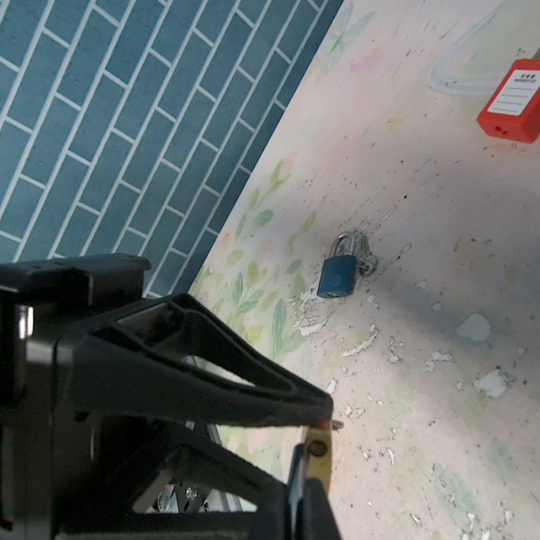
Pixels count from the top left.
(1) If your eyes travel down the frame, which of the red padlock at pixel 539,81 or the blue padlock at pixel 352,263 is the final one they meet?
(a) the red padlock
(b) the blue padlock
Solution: b
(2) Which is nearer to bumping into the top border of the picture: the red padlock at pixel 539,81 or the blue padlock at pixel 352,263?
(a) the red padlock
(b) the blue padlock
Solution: a
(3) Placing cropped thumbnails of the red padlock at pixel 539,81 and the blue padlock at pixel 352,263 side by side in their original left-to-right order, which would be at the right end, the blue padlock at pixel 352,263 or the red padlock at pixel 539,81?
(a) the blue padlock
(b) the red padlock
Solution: b
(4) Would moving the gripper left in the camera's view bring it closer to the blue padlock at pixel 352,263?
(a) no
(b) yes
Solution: a
